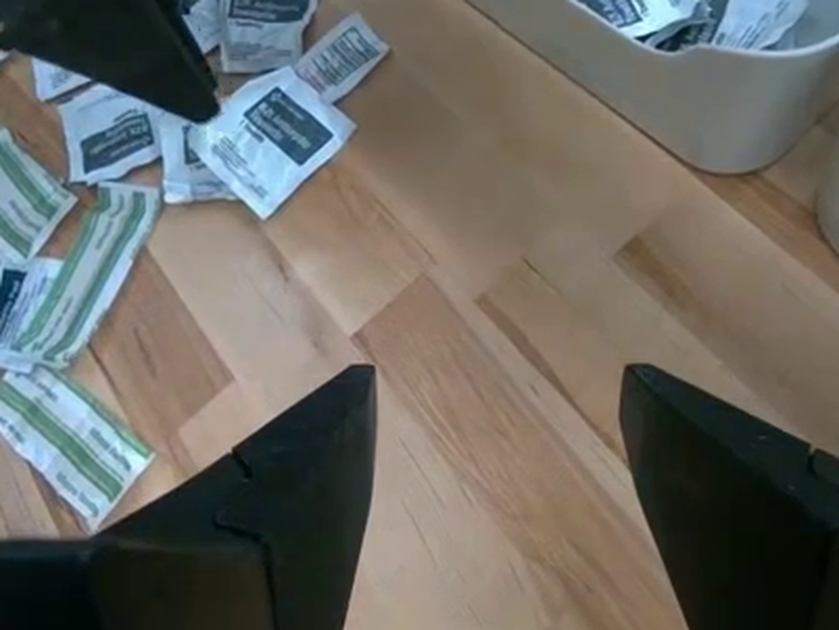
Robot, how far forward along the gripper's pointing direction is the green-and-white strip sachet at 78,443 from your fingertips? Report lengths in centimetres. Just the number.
12.8
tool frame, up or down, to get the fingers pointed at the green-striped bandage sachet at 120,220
down
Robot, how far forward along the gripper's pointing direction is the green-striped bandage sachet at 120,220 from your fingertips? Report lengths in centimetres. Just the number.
19.1
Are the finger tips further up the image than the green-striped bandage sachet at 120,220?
no
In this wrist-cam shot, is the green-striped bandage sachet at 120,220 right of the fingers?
no
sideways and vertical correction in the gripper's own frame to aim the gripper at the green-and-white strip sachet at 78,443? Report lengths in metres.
left by 0.155, then down by 0.100
